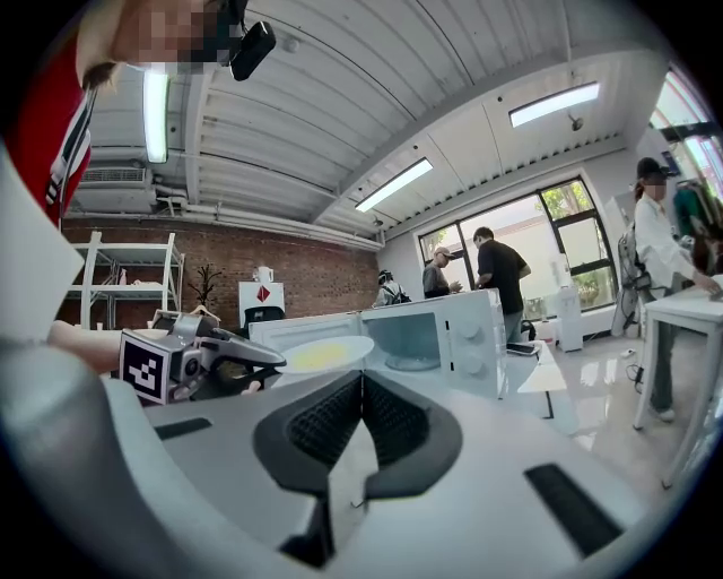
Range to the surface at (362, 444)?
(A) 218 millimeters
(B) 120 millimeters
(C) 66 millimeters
(A) 218 millimeters

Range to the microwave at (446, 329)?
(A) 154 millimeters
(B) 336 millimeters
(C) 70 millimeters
(B) 336 millimeters

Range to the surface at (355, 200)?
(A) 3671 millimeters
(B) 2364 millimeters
(B) 2364 millimeters

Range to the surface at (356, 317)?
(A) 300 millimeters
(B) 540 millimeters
(B) 540 millimeters

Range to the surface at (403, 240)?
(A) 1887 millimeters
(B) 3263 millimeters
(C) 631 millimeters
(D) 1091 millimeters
(B) 3263 millimeters

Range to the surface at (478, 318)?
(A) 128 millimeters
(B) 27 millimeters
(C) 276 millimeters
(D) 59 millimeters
(C) 276 millimeters

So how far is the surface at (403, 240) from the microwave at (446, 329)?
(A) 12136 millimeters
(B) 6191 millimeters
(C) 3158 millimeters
(C) 3158 millimeters

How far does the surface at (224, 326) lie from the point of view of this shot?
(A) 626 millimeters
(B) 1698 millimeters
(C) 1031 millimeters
(B) 1698 millimeters

